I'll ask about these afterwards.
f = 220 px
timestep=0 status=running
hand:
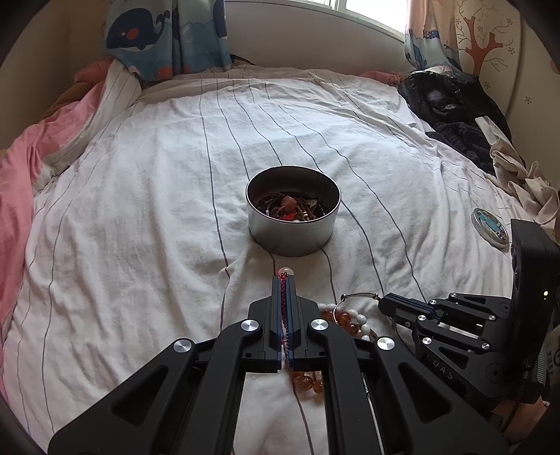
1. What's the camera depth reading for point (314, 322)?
8.0 centimeters.
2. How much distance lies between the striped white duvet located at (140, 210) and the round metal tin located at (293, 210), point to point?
17.8 centimeters.
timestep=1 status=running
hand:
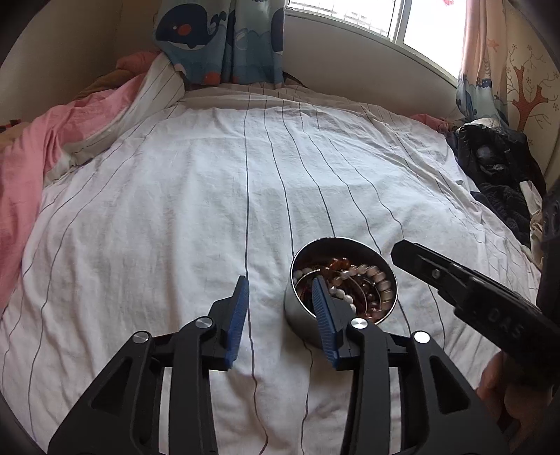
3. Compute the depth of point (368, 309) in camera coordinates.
15.5 centimeters.
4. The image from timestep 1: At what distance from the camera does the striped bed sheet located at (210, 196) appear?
26.4 centimeters.
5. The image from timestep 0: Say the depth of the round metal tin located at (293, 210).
23.8 centimeters.
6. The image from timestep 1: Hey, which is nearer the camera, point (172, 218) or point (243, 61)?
Point (172, 218).
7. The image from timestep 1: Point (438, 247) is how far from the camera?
25.5 centimeters.
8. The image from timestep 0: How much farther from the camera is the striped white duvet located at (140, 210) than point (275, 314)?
12.5 centimeters.
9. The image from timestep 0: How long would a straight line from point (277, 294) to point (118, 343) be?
14.6 centimeters.
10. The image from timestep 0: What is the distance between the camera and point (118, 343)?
12.2 centimeters.
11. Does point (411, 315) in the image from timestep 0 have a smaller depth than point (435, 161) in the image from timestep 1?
Yes.
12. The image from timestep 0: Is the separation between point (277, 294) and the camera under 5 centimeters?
No.
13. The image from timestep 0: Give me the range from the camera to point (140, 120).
44.5 centimeters.
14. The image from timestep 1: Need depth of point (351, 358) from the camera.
6.1 centimeters.
